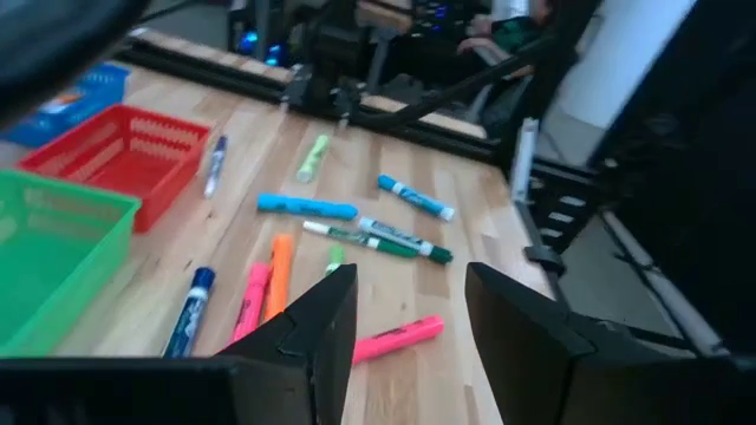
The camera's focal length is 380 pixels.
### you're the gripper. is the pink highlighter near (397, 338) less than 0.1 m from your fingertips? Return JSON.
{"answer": false}

